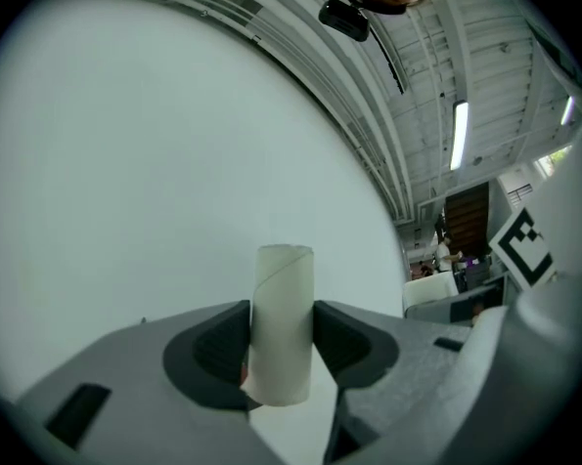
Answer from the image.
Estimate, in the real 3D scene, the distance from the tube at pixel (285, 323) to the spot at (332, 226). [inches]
15.8 inches.

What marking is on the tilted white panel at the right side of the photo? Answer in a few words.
A black, blocky square pattern

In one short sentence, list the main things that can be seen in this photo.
A pale cylinder held in gripper jaws, a large white wall, a ceiling with beams and lights, a panel with a black marker, and a person in the background are in view.

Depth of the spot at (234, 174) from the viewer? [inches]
9.8 inches.

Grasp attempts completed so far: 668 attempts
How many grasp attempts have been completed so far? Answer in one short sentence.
So far, 668 attempts have been completed.

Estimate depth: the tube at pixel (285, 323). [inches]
3.9 inches.

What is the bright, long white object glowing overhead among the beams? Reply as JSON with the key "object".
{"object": "ceiling light"}

